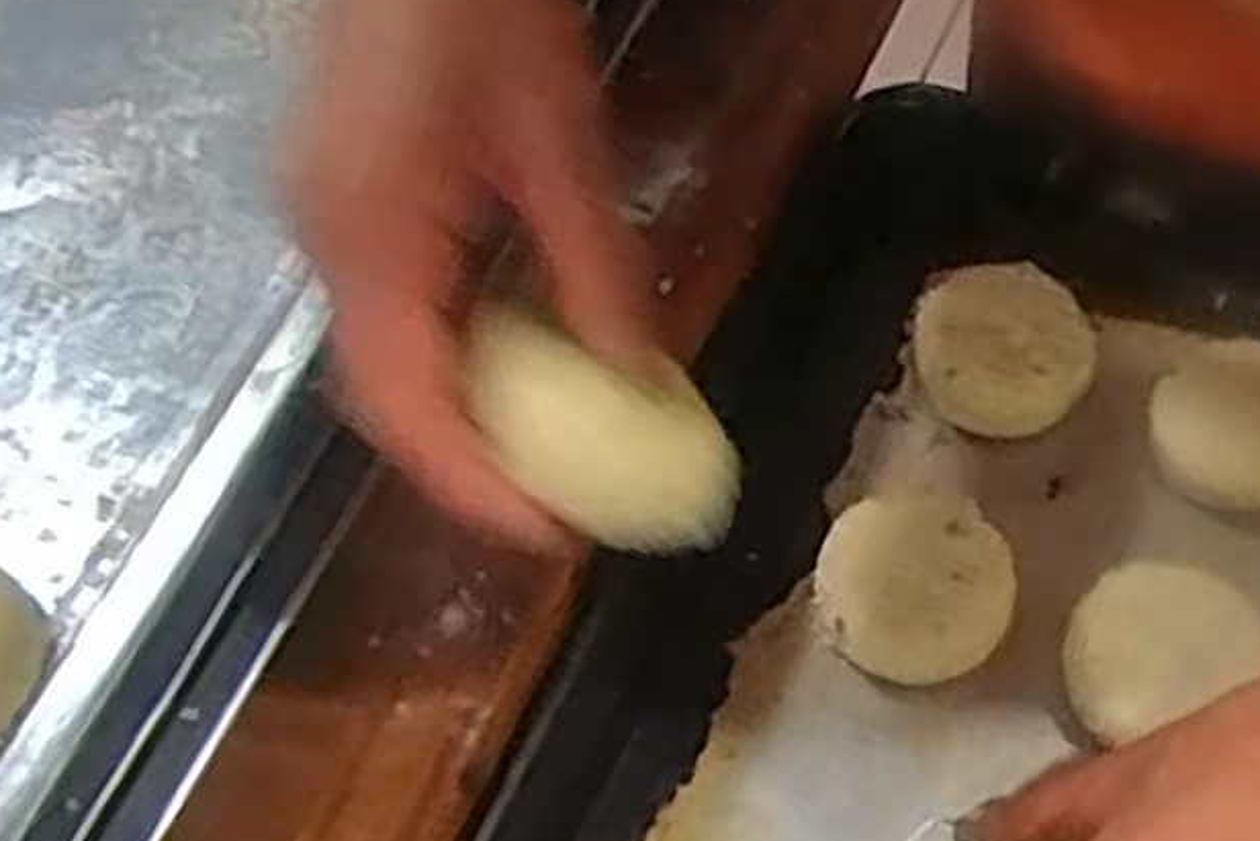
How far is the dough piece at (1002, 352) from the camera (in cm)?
52.3
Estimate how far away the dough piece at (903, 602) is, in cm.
48.2
